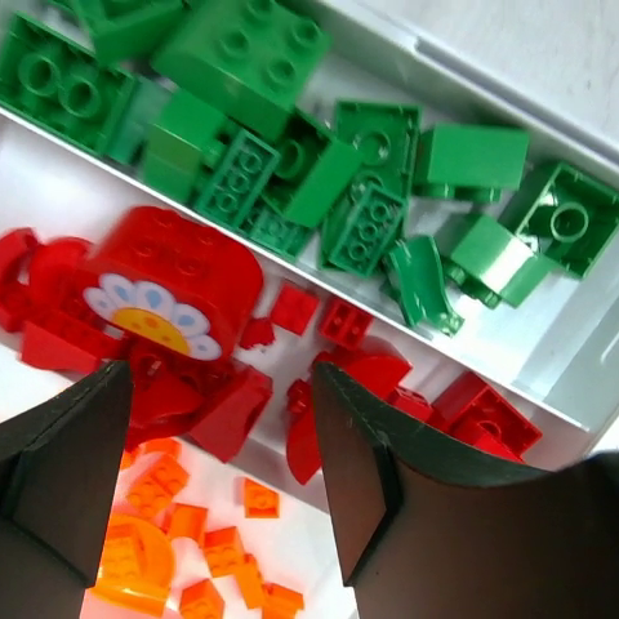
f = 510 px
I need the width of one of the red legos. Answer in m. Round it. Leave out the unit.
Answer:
0.06
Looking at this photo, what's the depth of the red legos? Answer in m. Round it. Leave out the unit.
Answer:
0.17
